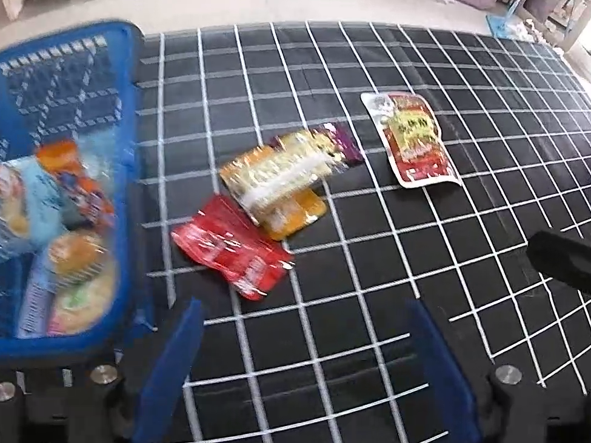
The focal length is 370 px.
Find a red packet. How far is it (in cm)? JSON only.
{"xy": [233, 253], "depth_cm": 29.5}
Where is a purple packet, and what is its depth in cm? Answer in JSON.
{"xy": [344, 139], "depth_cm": 37.1}
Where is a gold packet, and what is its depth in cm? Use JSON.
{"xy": [280, 175], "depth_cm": 31.9}
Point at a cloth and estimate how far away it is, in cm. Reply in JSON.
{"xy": [359, 310], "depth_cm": 28.9}
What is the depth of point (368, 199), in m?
0.346
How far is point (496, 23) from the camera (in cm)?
142.5
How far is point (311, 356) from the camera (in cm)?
26.6
